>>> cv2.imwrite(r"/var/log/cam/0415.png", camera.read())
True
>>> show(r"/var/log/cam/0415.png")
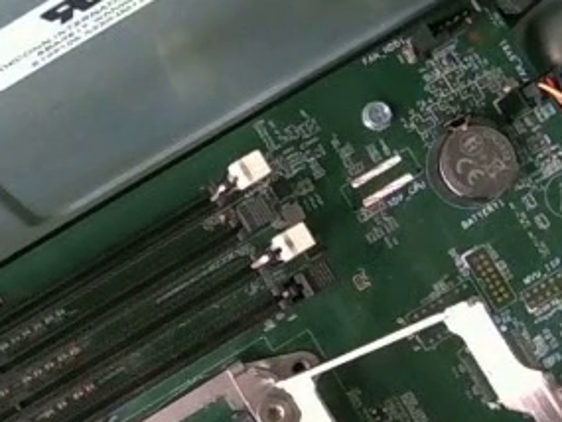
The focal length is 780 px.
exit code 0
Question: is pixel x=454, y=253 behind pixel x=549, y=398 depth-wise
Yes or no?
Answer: yes

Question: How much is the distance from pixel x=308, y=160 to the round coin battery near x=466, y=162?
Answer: The distance from pixel x=308, y=160 to the round coin battery near x=466, y=162 is 1.6 inches.

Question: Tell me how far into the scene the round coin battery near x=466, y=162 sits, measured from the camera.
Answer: From where the picture was taken, the round coin battery near x=466, y=162 is about 8.3 inches away.

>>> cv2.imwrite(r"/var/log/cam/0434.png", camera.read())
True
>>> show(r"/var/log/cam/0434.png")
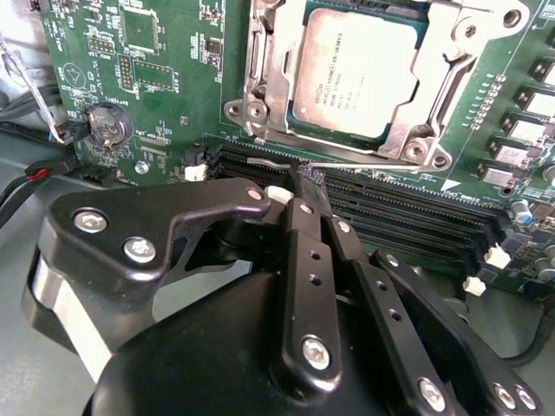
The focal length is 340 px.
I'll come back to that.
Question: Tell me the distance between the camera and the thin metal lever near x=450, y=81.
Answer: Along the camera's viewing axis, the thin metal lever near x=450, y=81 is 4.9 inches out.

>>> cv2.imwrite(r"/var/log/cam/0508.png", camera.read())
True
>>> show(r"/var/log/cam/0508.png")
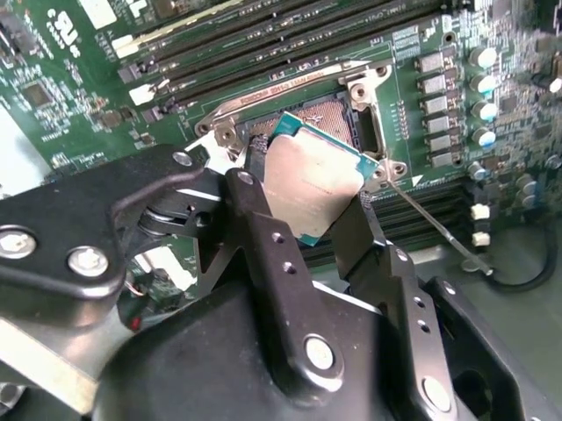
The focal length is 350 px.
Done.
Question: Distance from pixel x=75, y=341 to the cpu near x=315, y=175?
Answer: The distance from the cpu near x=315, y=175 to pixel x=75, y=341 is 4.2 inches.

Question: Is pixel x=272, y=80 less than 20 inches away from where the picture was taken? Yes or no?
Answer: yes

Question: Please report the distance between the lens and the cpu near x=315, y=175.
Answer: Judging by eye, the cpu near x=315, y=175 is 5.7 inches from the camera.

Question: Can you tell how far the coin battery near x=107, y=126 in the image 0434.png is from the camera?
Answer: The depth of the coin battery near x=107, y=126 in the image 0434.png is 6.9 inches.

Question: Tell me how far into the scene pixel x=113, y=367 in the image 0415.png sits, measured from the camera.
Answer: The camera sees pixel x=113, y=367 in the image 0415.png at a depth of 7.6 inches.

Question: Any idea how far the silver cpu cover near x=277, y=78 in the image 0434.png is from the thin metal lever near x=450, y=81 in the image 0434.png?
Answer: The straight-line distance between the silver cpu cover near x=277, y=78 in the image 0434.png and the thin metal lever near x=450, y=81 in the image 0434.png is 2.5 inches.

